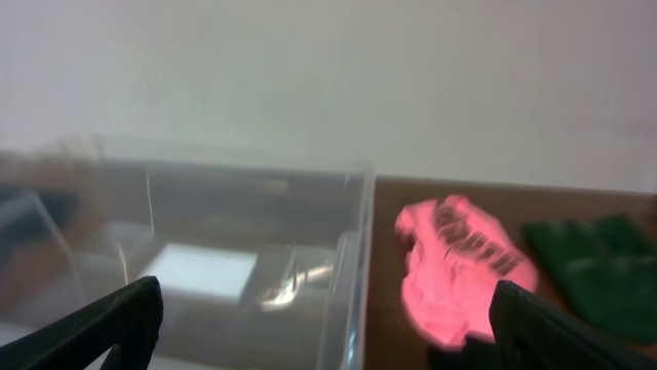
If the fingertips moved straight toward the green cloth at pixel [596, 255] and could travel 1 m, would they fall short of it?
a. Yes
b. No
b.
which way should the gripper go, right or left, to line up with the pink garment at pixel [464, 256]?
a. left
b. right
b.
